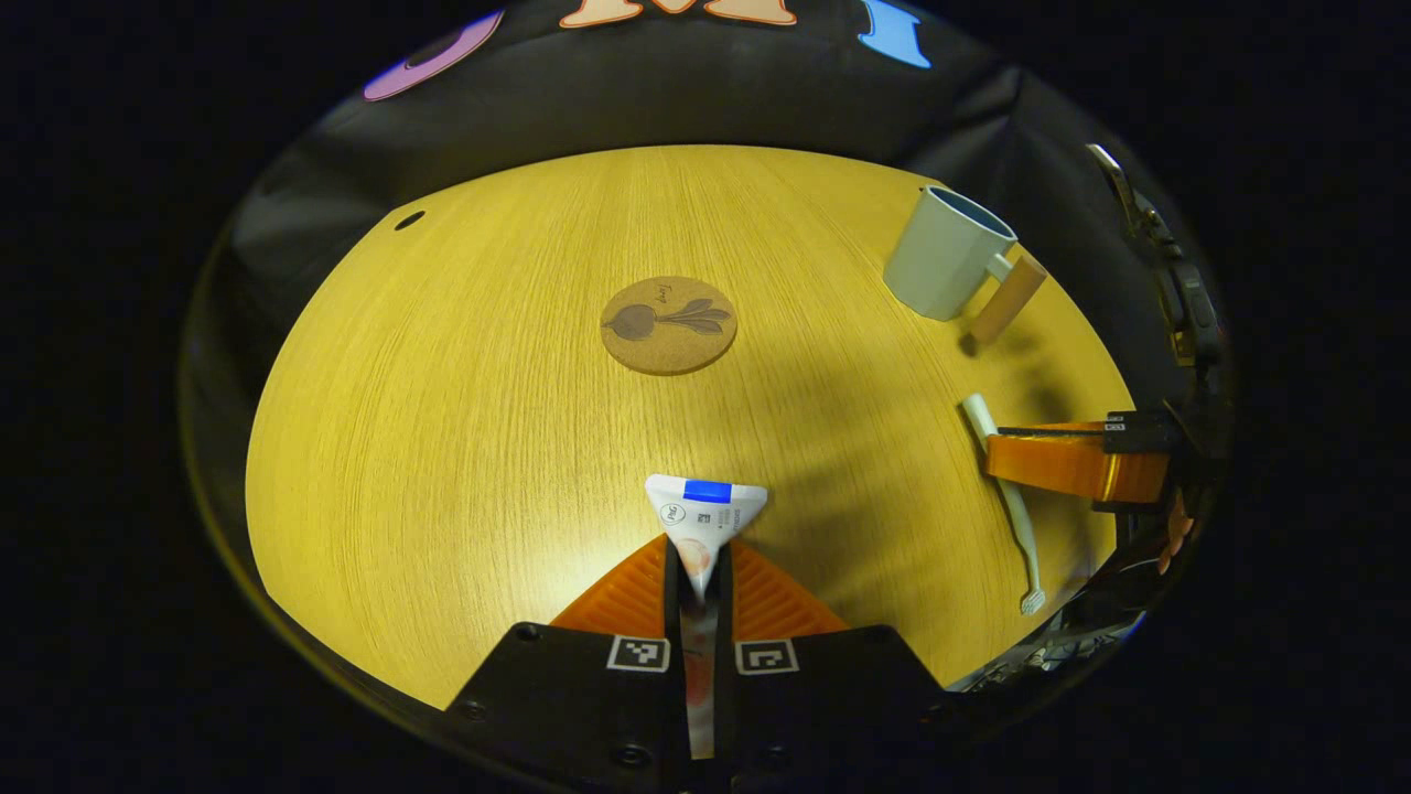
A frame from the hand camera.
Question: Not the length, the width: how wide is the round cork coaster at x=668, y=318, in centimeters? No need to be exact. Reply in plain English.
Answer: I'd put it at 8 cm.

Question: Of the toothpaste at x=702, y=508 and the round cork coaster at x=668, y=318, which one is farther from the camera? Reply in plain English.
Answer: Farther: the round cork coaster

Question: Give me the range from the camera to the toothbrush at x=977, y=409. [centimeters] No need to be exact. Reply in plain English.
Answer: 17 cm from the camera.

